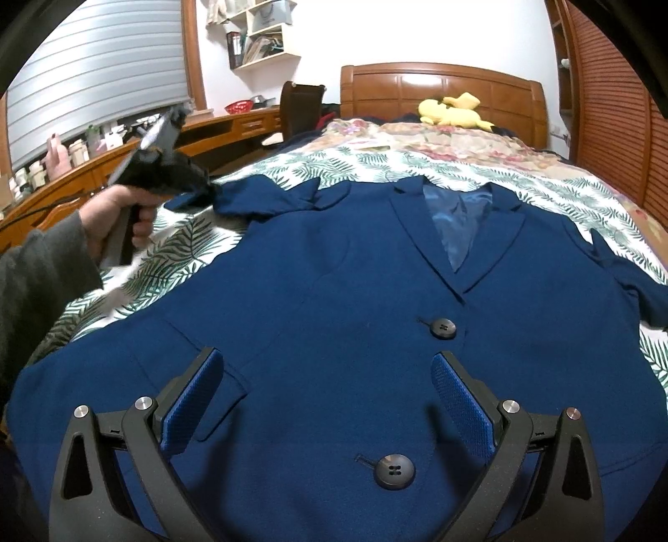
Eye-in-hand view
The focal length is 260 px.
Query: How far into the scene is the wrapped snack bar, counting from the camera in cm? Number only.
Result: not in the image
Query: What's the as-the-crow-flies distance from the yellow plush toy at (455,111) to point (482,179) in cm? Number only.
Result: 105.0
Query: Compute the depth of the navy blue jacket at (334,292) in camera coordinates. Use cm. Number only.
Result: 21.0
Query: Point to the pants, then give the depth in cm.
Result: not in this picture
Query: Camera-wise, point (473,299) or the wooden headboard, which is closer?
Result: point (473,299)
